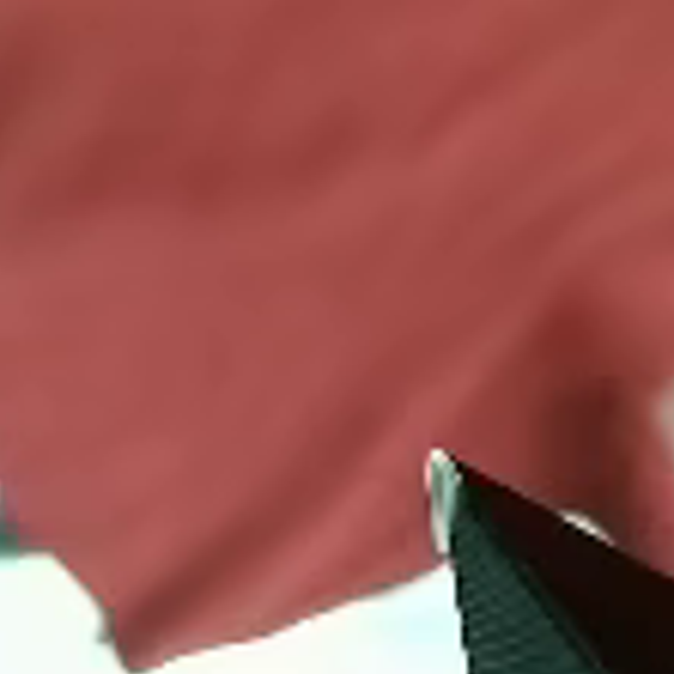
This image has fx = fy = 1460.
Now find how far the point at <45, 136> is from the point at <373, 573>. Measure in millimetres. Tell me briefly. Roughly 196 mm.
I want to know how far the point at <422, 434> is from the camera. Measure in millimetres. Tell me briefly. Looks like 378 mm.
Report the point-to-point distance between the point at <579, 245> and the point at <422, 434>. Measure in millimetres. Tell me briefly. It's about 67 mm.
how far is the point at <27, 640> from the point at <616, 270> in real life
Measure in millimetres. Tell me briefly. The distance is about 184 mm.
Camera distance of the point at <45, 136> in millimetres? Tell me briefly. Approximately 269 mm.
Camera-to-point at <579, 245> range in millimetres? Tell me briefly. Close to 343 mm.
